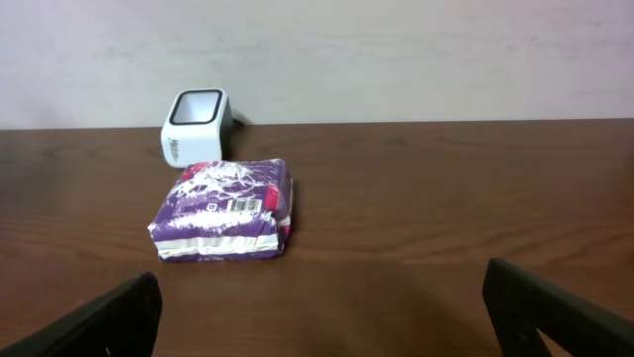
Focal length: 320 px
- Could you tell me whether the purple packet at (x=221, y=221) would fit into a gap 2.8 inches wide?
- No
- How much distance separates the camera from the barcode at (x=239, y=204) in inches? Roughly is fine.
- 12 inches
